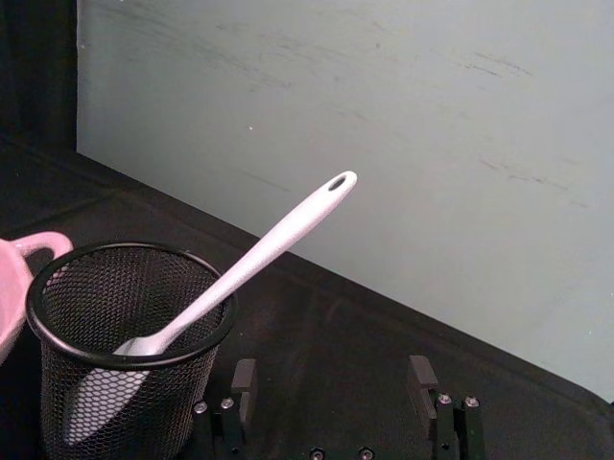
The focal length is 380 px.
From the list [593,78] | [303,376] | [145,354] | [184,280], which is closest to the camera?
[145,354]

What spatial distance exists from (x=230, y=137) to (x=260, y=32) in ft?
0.670

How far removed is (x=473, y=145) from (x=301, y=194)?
12.85 inches

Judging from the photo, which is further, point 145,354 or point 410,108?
point 410,108

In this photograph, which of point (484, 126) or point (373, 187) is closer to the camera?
point (484, 126)

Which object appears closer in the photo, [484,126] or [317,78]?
[484,126]

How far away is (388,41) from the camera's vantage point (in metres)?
0.619

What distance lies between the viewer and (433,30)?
59.3cm

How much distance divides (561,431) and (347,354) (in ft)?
0.641

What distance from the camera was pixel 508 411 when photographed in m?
0.324

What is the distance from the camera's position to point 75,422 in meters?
0.160

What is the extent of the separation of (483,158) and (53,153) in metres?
0.645

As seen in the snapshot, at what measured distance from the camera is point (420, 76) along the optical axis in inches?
24.51

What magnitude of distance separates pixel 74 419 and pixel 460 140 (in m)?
0.646

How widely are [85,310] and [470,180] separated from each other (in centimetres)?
62.8

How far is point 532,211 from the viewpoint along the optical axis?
2.121 ft

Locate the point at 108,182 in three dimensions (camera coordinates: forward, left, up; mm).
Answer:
(455, 239, 59)

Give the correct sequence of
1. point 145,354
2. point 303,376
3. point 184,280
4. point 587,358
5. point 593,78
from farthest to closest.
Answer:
point 587,358, point 593,78, point 303,376, point 184,280, point 145,354

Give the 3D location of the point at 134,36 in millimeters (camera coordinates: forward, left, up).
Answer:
(756, 346, 393)

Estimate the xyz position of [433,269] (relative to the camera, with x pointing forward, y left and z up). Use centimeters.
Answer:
(74.0, -24.9, -7.6)

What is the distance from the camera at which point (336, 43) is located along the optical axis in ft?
2.112

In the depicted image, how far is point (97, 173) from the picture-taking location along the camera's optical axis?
46.5 cm

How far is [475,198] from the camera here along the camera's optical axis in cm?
66.7
